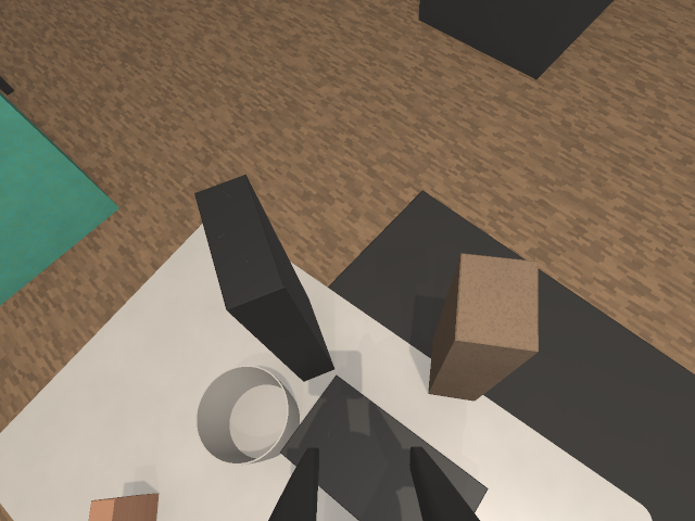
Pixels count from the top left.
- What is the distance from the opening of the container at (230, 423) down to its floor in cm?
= 7.1
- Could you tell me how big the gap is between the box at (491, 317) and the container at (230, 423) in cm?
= 12.5
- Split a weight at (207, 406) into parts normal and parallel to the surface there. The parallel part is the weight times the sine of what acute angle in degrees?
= 87
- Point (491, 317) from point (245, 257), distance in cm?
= 14.4
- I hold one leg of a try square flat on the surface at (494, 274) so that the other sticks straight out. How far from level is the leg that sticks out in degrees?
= 90
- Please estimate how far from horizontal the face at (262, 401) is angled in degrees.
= 0
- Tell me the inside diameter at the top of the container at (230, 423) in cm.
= 7.8
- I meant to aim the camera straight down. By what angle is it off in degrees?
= 25
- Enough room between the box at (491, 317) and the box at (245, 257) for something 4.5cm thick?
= Yes.
